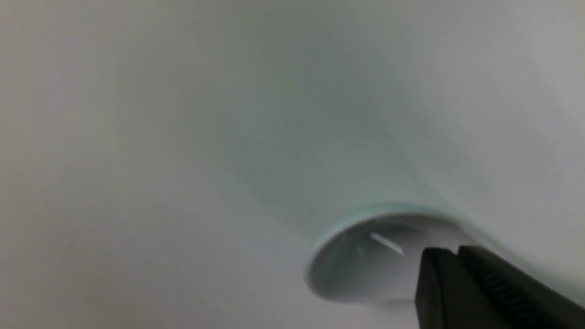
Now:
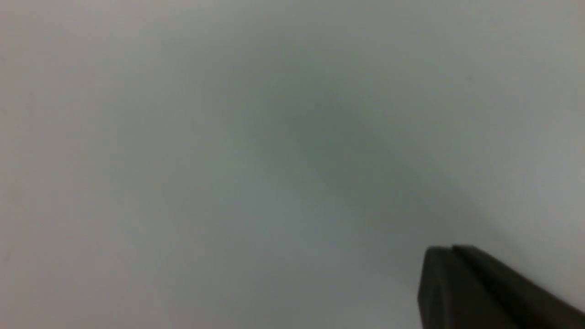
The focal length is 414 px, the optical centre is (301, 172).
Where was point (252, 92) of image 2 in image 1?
out of view
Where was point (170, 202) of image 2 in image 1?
[143, 58]
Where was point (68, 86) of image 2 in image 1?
out of view
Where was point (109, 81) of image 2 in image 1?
out of view
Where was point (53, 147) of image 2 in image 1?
out of view
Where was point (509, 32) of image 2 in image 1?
out of view
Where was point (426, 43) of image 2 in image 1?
out of view
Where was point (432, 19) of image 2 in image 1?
out of view
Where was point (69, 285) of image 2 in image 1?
[21, 141]
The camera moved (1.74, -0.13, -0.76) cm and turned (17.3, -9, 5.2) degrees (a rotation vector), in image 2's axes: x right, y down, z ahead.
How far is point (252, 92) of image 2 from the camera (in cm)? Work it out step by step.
Match in image 1: out of view, so can't triangulate
Estimated depth ~ 13.3 cm
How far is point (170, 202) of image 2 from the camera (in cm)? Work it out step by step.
Match in image 1: (143, 58)
Lens distortion: small
Corrected for the turn = (143, 58) rotated by (-17.3, 9, -5.2) degrees = (214, 199)
Shift in x = 214 - 170 = 44 px
Pixels from centre = 214 - 301 = -87 px
Depth = (focal length * move right - pixels from centre * move ahead) / shift = (414 * 1.74 - (-87) * (-0.76)) / 44 = (720.36 - 66.12) / 44 = 654.24 / 44 = 14.9 cm
